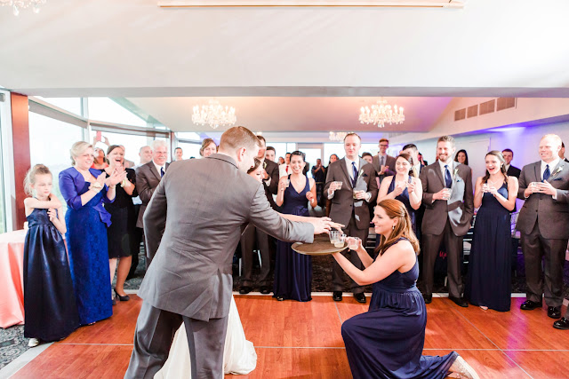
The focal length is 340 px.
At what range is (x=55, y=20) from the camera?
361 centimetres

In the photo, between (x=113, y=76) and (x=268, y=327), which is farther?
(x=113, y=76)

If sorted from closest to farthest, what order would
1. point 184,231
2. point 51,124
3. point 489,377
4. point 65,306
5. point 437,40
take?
point 184,231, point 489,377, point 65,306, point 437,40, point 51,124

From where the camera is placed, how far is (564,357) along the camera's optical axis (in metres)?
2.72

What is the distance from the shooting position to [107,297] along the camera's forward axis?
3.26 metres

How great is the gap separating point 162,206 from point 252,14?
8.92ft

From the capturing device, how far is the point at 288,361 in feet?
8.59

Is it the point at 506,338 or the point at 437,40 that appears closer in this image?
the point at 506,338

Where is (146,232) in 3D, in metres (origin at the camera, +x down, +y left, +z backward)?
(0.25, 0.80, -1.96)

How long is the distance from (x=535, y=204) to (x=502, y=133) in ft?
22.6

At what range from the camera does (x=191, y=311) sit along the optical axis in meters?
1.65

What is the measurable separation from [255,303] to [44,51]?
12.2ft

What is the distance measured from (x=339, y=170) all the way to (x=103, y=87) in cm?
295

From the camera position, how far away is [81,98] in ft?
22.0

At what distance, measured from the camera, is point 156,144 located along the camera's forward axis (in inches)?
148

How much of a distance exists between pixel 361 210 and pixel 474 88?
207 centimetres

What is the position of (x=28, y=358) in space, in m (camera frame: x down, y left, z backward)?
(1.32, 2.00, -2.63)

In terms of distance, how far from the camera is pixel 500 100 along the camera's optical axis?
806cm

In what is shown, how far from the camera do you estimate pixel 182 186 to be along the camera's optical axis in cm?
168

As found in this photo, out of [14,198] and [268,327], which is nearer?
[268,327]

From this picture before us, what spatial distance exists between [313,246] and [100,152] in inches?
121

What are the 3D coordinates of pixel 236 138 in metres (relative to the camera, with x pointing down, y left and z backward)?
(-0.27, 0.26, -1.80)

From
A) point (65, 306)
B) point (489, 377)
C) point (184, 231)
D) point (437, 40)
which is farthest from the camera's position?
point (437, 40)
